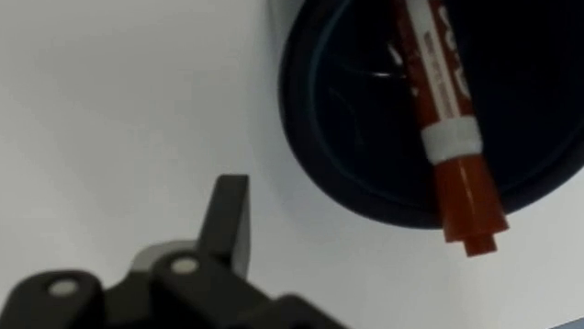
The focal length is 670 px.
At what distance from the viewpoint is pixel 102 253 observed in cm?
31.7

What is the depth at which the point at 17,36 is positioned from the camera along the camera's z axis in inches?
10.00

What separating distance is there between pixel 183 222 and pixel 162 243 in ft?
0.04

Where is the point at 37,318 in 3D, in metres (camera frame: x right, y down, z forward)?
(-0.038, 0.023, 0.102)

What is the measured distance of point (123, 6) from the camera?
25.1 centimetres

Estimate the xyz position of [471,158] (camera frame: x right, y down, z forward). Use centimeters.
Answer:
(5.2, -0.2, 19.4)

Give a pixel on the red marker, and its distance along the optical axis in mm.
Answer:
[443, 67], 198 mm

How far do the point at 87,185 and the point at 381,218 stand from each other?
5.84 inches

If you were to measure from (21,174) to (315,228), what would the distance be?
133 mm

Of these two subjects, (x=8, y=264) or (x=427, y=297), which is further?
(x=427, y=297)

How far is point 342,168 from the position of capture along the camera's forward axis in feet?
0.64

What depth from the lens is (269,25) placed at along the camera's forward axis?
26.0 centimetres

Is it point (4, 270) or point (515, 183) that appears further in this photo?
point (4, 270)

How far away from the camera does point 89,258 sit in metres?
0.32

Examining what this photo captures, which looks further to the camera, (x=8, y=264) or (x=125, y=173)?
(x=8, y=264)

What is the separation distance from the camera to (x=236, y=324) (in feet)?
0.31

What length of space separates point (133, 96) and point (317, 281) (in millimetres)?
135

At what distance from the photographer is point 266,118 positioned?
0.28 m
